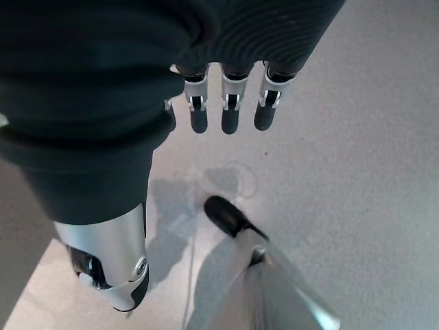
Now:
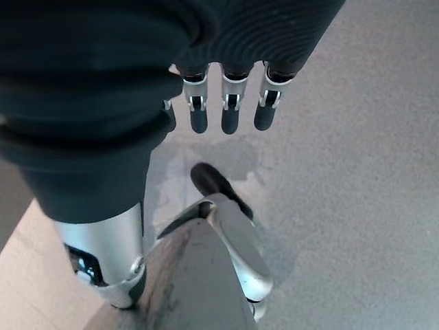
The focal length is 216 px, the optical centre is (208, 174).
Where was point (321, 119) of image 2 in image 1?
[314, 145]
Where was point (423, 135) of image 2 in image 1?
[404, 149]
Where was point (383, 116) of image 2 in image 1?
[367, 136]
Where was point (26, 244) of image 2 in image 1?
[37, 304]
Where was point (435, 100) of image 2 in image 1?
[408, 118]
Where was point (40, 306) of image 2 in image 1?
out of view
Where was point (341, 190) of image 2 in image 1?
[345, 206]
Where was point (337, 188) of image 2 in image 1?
[340, 204]
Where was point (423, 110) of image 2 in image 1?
[400, 127]
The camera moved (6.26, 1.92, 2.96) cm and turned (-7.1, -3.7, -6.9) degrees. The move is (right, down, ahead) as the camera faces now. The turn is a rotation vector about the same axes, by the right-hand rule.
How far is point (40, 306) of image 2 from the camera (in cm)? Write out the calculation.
Match in image 1: out of view, so can't triangulate
Depth by eye: about 63.0 cm
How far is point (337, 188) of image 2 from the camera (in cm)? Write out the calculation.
Match in image 1: (340, 204)
Lens distortion: small
With the camera's turn undone = (340, 204) rotated by (7.1, 3.7, 6.9) degrees = (355, 195)
Shift in x = 355 - 337 = 18 px
Pixels from centre = 355 - 208 = 147 px
Depth = (focal length * move right - pixels from centre * move ahead) / shift = (216 * 6.26 - 147 * 2.96) / 18 = (1352.16 - 435.12) / 18 = 917.04 / 18 = 50.9 cm
